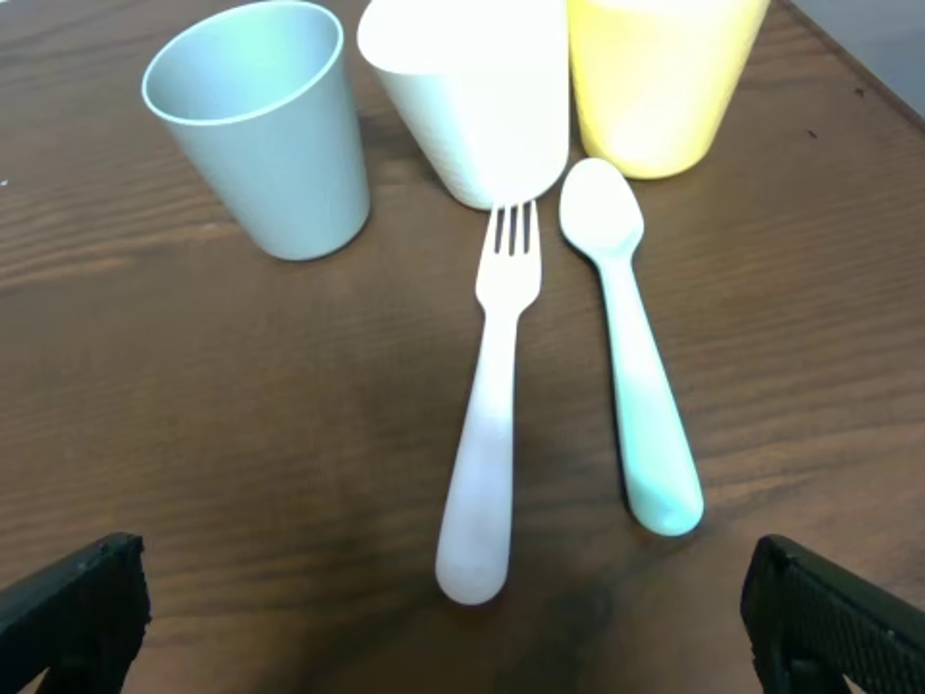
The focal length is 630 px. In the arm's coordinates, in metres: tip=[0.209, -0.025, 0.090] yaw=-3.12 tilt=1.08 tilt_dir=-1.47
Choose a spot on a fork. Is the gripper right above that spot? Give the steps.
Fork: pixel (476, 527)
Going straight down, the gripper lands at: (484, 672)
Offset right in the picture ≈ 0.000 m
Offset up in the picture ≈ 0.039 m
Picture right, in the arm's axes = (cos(yaw), sin(yaw)) = (cos(-3.12), sin(-3.12)) = (-1.000, -0.022)
Picture up, in the arm's axes = (-sin(yaw), cos(yaw)) = (0.022, -1.000)
Move = offset right × picture right + offset up × picture up = 0.000 × (-1.000, -0.022) + 0.039 × (0.022, -1.000) = (0.001, -0.039) m
New position = tip + move = (0.209, -0.025) + (0.001, -0.039) = (0.210, -0.064) m
Length of the move = √(0.001² + (-0.039)²) = 0.039 m
Lined up (within 0.02 m)? 0.039 ≥ 0.02, so no
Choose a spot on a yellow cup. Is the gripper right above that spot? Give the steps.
Yellow cup: pixel (656, 49)
Going straight down, the gripper lands at: (484, 672)
Offset right in the picture ≈ 0.073 m
Offset up in the picture ≈ 0.183 m
Picture right, in the arm's axes = (cos(yaw), sin(yaw)) = (cos(-3.12), sin(-3.12)) = (-1.000, -0.022)
Picture up, in the arm's axes = (-sin(yaw), cos(yaw)) = (0.022, -1.000)
Move = offset right × picture right + offset up × picture up = 0.073 × (-1.000, -0.022) + 0.183 × (0.022, -1.000) = (-0.069, -0.185) m
New position = tip + move = (0.209, -0.025) + (-0.069, -0.185) = (0.140, -0.210) m
Length of the move = √((-0.069)² + (-0.185)²) = 0.197 m
Lined up (within 0.02 m)? 0.197 ≥ 0.02, so no
